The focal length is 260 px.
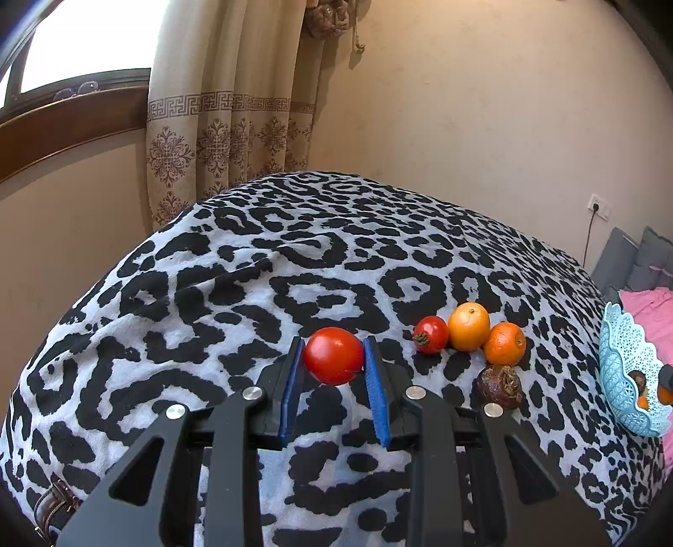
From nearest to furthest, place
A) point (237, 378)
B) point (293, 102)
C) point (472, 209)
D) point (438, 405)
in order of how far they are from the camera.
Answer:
point (438, 405)
point (237, 378)
point (293, 102)
point (472, 209)

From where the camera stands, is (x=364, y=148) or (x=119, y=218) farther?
(x=364, y=148)

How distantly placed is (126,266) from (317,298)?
0.187 meters

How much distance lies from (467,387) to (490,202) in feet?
3.700

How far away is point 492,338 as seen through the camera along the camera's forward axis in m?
0.177

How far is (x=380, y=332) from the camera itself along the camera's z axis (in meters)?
0.196

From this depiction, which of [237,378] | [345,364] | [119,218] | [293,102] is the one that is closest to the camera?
[345,364]

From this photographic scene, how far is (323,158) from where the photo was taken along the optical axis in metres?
1.174

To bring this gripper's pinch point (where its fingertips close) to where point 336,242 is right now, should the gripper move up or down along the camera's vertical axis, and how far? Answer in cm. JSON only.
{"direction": "up", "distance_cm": 7.2}

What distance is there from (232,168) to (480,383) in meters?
0.721

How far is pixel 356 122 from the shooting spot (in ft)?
3.401

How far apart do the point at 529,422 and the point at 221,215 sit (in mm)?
362

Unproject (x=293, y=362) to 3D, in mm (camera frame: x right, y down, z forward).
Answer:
(-16, 34, 100)

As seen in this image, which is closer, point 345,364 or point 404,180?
point 345,364

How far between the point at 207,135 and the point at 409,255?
542 millimetres

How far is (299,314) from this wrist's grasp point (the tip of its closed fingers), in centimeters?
7.3

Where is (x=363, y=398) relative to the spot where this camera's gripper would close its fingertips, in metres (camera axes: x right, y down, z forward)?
(0.019, 0.041, 0.019)

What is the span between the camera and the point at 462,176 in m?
0.995

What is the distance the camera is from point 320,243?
0.267m

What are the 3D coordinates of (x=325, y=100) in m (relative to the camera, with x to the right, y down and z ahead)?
(-0.039, -0.838, 1.022)

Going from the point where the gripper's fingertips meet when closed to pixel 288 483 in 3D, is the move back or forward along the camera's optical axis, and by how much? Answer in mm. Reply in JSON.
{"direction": "back", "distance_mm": 31}

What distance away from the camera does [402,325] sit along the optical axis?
0.672ft

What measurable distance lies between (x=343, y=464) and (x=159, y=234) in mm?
264

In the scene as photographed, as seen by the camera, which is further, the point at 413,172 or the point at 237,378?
the point at 413,172

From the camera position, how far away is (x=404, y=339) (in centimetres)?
19.4

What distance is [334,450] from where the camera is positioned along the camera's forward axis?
0.393 ft

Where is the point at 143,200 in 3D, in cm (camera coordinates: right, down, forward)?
(-50.2, -20.6, 52.8)
